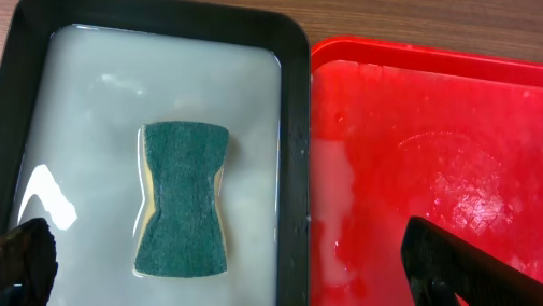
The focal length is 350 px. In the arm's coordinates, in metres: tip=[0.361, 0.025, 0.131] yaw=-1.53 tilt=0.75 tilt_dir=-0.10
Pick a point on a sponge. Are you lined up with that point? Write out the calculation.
Sponge: at (181, 248)
Spot straight below the gripper: (201, 225)
Offset right in the picture ≈ -0.011 m
Offset up in the picture ≈ -0.013 m
Picture right, in the arm's axes = (cos(yaw), sin(yaw)) = (cos(-1.53), sin(-1.53)) = (0.041, -0.999)
Picture up, in the arm's axes = (-sin(yaw), cos(yaw)) = (0.999, 0.041)
Move = offset right * picture right + offset up * picture up = -0.011 * (0.041, -0.999) + (-0.013) * (0.999, 0.041) = (-0.013, 0.010) m
Goal = tip + move = (0.361, 0.025) + (-0.013, 0.010) = (0.348, 0.035) m
Distance to move = sqrt((-0.013)^2 + 0.010^2) = 0.016 m
Lined up (within 0.02 m)? 0.016 < 0.02, so yes
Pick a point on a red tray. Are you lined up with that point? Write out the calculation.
Red tray: at (441, 124)
Spot straight below the gripper: (201, 225)
Offset right in the picture ≈ 0.190 m
Offset up in the picture ≈ 0.075 m
Picture right, in the arm's axes = (cos(yaw), sin(yaw)) = (cos(-1.53), sin(-1.53)) = (0.041, -0.999)
Picture up, in the arm's axes = (-sin(yaw), cos(yaw)) = (0.999, 0.041)
Move = offset right * picture right + offset up * picture up = 0.190 * (0.041, -0.999) + 0.075 * (0.999, 0.041) = (0.083, -0.187) m
Goal = tip + move = (0.361, 0.025) + (0.083, -0.187) = (0.444, -0.162) m
Distance to move = sqrt(0.083^2 + (-0.187)^2) = 0.205 m
Lined up (within 0.02 m)? 0.205 >= 0.02, so no
